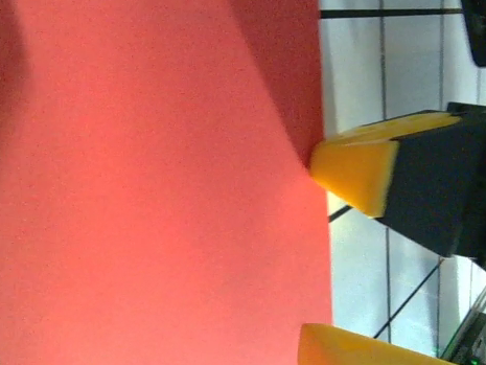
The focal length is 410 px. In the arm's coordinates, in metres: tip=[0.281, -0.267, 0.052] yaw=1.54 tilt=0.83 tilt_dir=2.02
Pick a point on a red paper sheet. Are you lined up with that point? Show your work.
Red paper sheet: at (119, 87)
Going straight down, the gripper lands at: (101, 294)
Offset right in the picture: about 0.007 m
Offset up in the picture: about 0.061 m
Picture right, in the arm's axes = (cos(yaw), sin(yaw)) = (cos(1.54), sin(1.54)) = (0.031, 1.000)
Picture up, in the arm's axes = (-sin(yaw), cos(yaw)) = (-1.000, 0.031)
Move = offset right * picture right + offset up * picture up = 0.007 * (0.031, 1.000) + 0.061 * (-1.000, 0.031) = (-0.061, 0.009) m
Target = tip + move = (0.281, -0.267) + (-0.061, 0.009) = (0.220, -0.258) m
Length of the move = sqrt((-0.061)^2 + 0.009^2) = 0.062 m
Lined up (within 0.02 m)? 0.062 >= 0.02, so no
